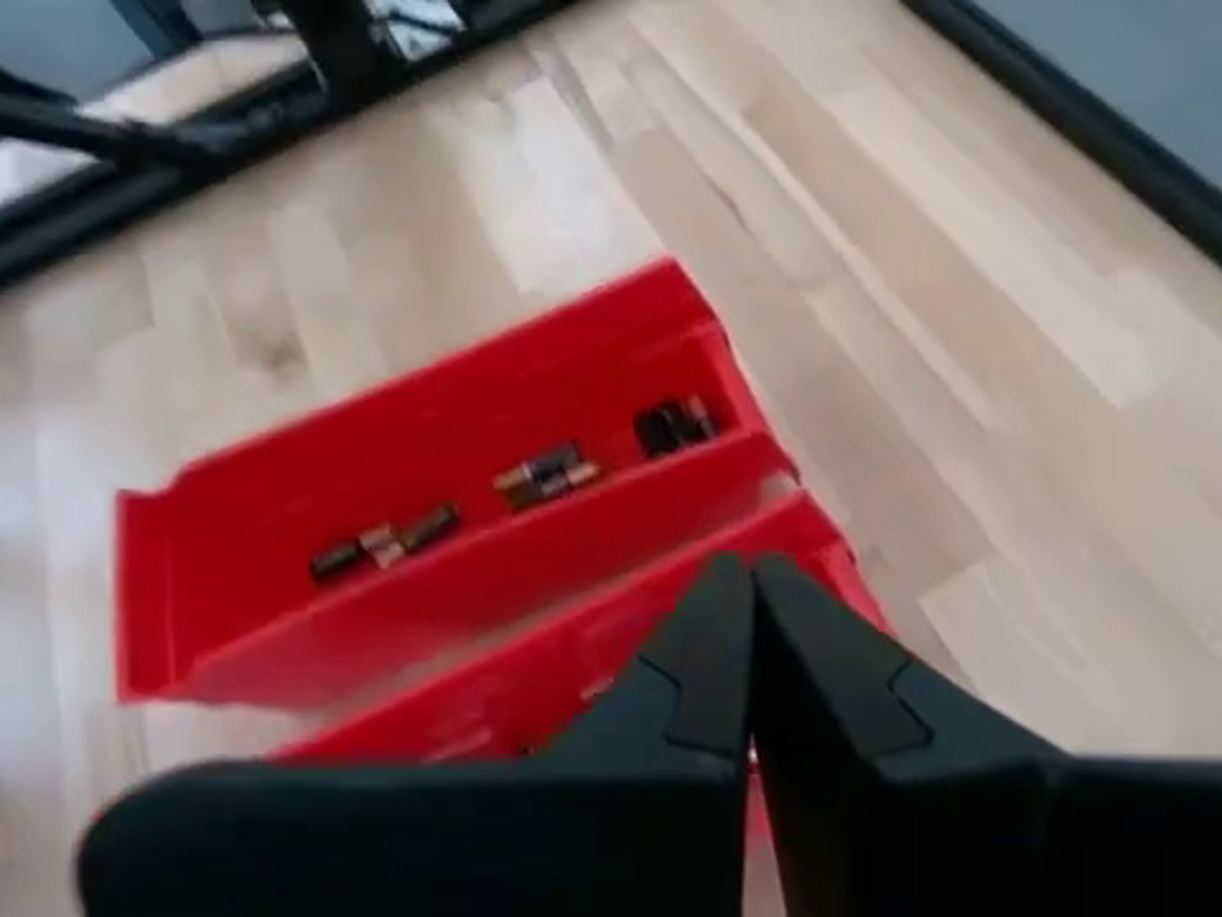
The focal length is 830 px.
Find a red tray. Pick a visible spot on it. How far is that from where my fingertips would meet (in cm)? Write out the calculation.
Where the fingertips would meet: at (751, 594), depth ~ 10.9 cm
Red tray: at (235, 513), depth ~ 40.1 cm
Ahead = object depth - fingertip depth = 40.1 - 10.9 = 29.2 cm
Right of the fingertips ~ -22.3 cm
Down from the fingertips ~ 1.1 cm
Distance = sqrt(ahead**2 + right**2 + down**2) = sqrt(29.2**2 + (-22.3)**2 + 1.1**2) = 36.8 cm
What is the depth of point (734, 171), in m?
0.54
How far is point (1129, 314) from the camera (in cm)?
44.0
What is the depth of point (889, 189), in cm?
51.0
